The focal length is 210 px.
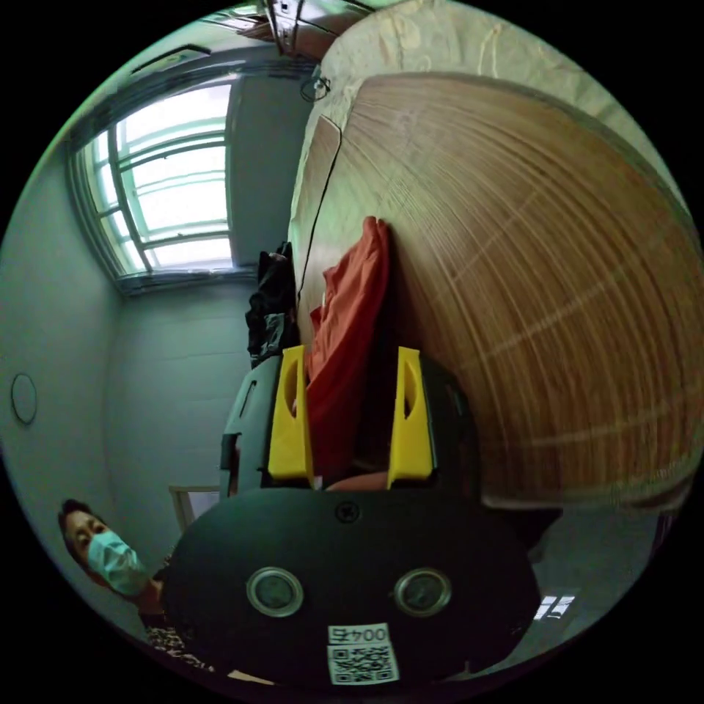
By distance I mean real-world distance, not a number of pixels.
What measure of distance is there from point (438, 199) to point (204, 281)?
4.027 meters

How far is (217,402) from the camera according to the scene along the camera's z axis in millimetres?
2567

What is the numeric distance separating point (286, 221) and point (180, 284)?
7.222 feet

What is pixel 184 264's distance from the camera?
2.677 m

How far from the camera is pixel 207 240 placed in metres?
2.488

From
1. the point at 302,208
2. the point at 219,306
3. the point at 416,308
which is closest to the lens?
the point at 416,308

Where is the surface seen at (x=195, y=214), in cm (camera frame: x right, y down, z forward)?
(-234.1, -213.1, 208.2)

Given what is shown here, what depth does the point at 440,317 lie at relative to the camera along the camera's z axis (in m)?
0.229

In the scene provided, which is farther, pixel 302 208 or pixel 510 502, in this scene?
pixel 302 208

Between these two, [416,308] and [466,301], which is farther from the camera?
[416,308]

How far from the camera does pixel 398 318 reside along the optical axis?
308 millimetres

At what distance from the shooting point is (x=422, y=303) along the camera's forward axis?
255 millimetres

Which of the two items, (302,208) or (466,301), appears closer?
(466,301)

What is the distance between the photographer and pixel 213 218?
2.299m

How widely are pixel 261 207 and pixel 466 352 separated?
305.0 centimetres

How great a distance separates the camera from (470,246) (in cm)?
17.1

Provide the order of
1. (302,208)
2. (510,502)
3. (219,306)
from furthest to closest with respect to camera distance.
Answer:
1. (219,306)
2. (302,208)
3. (510,502)

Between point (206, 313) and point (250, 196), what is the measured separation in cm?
198.5

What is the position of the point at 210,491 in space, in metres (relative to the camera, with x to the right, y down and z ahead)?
(-1.985, 1.890, 2.093)

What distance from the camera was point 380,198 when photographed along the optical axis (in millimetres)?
320

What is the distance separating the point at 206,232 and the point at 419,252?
357.9 centimetres

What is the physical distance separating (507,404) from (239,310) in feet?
12.086

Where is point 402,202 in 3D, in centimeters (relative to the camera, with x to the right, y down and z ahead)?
(8.1, -24.3, 26.3)
